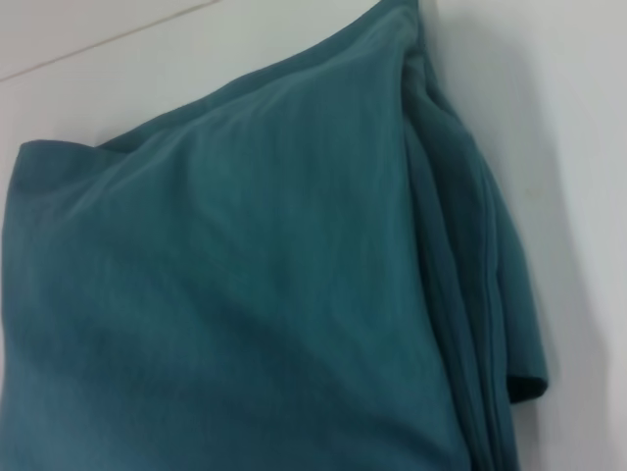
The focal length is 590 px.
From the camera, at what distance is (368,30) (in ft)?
0.936

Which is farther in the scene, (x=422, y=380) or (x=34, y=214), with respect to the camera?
(x=34, y=214)

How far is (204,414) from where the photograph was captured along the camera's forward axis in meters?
0.219

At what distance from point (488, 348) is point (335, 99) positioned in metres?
0.115

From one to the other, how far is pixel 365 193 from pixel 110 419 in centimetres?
12.9

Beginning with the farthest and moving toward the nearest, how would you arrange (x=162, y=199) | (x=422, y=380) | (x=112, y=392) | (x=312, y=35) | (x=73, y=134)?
1. (x=73, y=134)
2. (x=312, y=35)
3. (x=162, y=199)
4. (x=112, y=392)
5. (x=422, y=380)

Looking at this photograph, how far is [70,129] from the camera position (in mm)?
414

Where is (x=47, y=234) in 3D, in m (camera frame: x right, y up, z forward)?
(-0.125, 0.002, 0.276)

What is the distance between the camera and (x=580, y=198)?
0.230m

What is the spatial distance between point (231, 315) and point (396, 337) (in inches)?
2.62

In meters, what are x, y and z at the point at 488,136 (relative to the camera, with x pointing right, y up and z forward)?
(0.072, 0.043, 0.256)

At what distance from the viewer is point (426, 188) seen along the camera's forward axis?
0.226 metres

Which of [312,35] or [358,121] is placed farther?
[312,35]

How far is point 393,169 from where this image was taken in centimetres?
22.5

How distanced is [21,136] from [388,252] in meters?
0.342

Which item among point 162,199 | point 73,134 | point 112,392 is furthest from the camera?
point 73,134

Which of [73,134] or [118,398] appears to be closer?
[118,398]

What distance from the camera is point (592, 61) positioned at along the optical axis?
24.2 cm

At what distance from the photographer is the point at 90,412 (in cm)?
23.1

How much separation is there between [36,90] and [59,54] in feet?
0.105

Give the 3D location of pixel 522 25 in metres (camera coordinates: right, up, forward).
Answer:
(0.089, 0.092, 0.261)

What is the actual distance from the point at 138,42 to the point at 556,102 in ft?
0.913

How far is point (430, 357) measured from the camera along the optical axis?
8.01 inches
